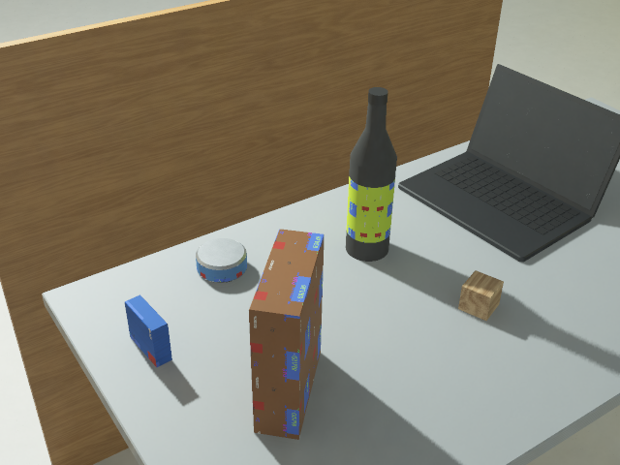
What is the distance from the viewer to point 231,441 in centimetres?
103.6

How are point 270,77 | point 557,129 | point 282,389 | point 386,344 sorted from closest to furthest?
point 282,389 → point 386,344 → point 557,129 → point 270,77

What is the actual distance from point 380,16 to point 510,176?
20.78 inches

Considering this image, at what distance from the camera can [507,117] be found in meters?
1.56

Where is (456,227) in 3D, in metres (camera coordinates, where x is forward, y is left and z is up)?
(1.438, -0.268, 0.010)

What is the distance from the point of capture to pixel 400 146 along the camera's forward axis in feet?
6.87

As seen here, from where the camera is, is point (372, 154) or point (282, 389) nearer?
point (282, 389)

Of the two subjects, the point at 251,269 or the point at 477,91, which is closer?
the point at 251,269

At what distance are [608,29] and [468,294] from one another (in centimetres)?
383.6

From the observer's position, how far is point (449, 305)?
126.2 centimetres

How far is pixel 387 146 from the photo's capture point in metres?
1.24

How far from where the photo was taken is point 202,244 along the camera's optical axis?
1326 mm

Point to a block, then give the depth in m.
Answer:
(480,294), 1.213 m

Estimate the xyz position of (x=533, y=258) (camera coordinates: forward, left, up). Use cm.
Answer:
(136.6, -38.7, -4.5)

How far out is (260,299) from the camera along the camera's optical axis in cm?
93.5

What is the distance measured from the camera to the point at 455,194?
1505 mm

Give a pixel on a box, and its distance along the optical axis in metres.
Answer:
(286, 332), 0.930 metres

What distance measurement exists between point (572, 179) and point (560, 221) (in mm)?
93

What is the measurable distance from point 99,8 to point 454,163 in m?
3.66
